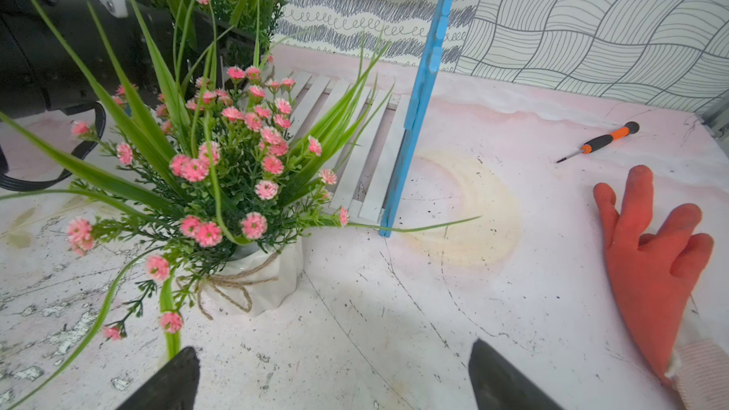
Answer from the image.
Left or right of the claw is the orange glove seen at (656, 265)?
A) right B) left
A) right
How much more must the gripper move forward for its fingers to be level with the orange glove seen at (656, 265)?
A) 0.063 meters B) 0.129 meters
B) 0.129 meters
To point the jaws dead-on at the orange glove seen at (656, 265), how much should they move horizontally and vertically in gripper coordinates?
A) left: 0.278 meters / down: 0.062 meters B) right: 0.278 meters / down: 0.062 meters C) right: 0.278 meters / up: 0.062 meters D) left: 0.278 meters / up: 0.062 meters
B) right: 0.278 meters / down: 0.062 meters
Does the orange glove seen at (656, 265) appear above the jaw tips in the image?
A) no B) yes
B) yes
